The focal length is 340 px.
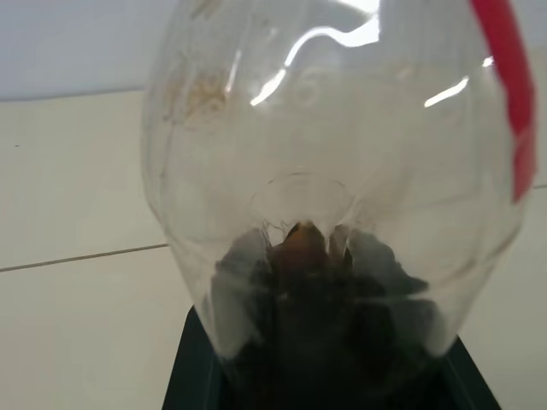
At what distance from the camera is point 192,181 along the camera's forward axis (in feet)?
0.746

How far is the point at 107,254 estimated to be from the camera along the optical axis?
20.8 cm

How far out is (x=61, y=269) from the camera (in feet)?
0.647

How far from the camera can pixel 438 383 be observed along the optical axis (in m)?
0.062

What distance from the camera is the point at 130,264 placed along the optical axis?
0.197m

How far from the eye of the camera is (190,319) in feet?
0.235

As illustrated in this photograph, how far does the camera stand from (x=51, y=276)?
193 millimetres

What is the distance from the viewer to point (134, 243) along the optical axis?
21.2 centimetres
